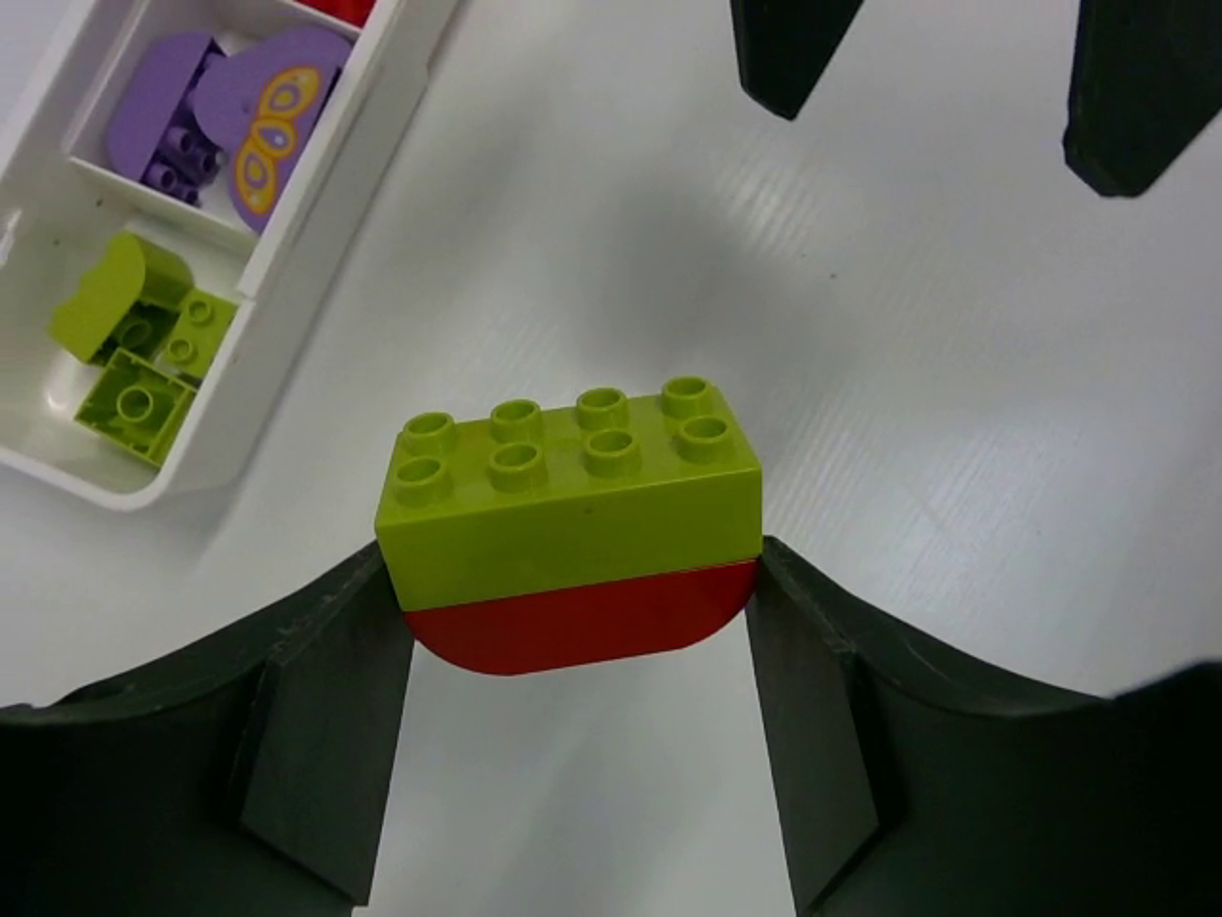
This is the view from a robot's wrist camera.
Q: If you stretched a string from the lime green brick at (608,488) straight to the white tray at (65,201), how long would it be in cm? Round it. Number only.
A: 27
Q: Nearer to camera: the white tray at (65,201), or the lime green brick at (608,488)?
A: lime green brick
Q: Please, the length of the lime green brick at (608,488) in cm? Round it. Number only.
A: 6
